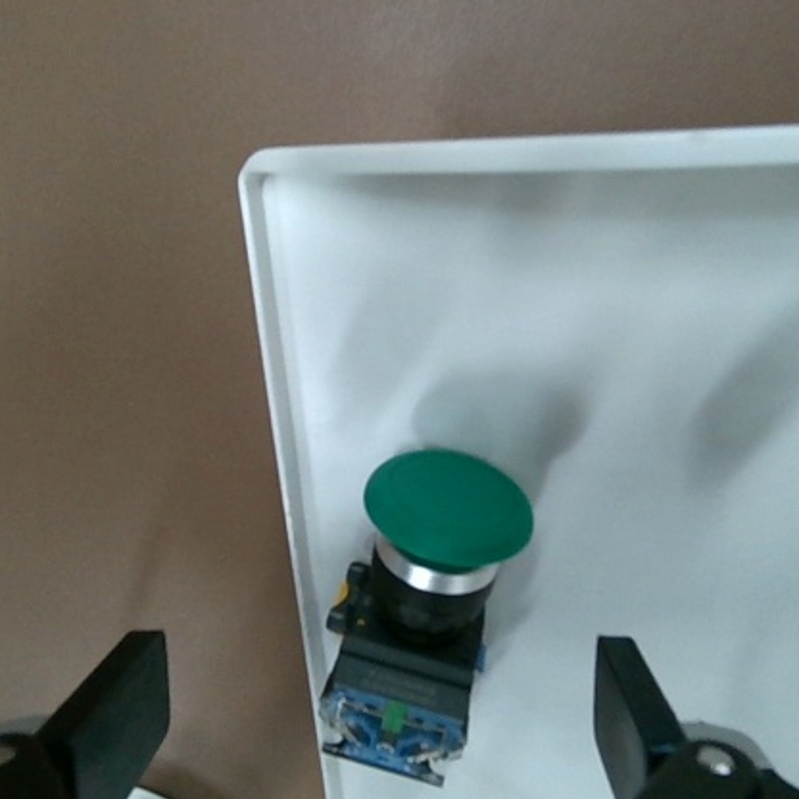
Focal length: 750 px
remaining gripper advance to the green button at (429, 590): 2 cm
gripper-frame in-plane end effector move to the green button at (429, 590): Right by 1 cm, then up by 1 cm
